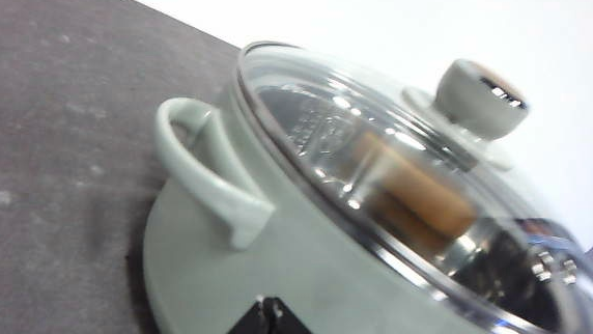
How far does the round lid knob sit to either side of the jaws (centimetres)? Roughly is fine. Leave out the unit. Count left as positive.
-10
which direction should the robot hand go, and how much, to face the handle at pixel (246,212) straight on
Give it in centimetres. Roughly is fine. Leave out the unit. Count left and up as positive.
1, 1
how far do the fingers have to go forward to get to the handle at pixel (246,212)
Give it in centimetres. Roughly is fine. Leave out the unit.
5
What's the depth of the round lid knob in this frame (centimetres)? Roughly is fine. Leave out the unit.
23
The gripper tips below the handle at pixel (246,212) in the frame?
yes
